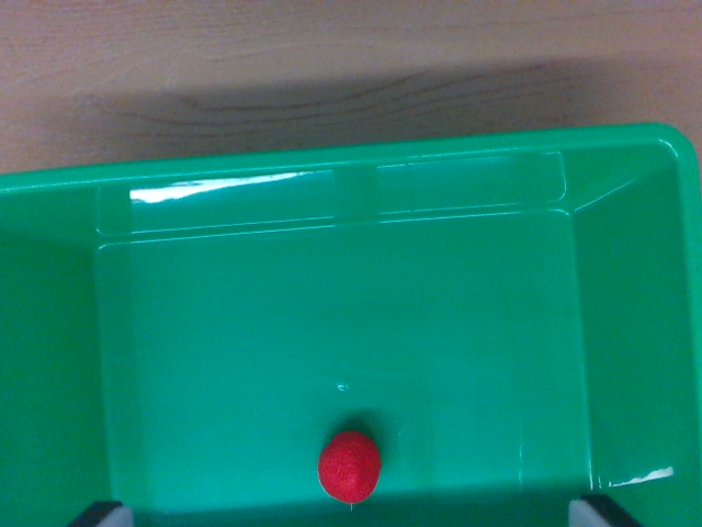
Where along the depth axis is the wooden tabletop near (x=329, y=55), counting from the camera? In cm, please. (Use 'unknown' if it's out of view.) 27.8 centimetres
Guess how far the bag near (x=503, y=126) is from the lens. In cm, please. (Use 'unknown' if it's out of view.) unknown
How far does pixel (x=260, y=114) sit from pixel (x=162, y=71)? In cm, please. 4.4 centimetres
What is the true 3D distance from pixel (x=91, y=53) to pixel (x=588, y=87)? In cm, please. 20.5 centimetres
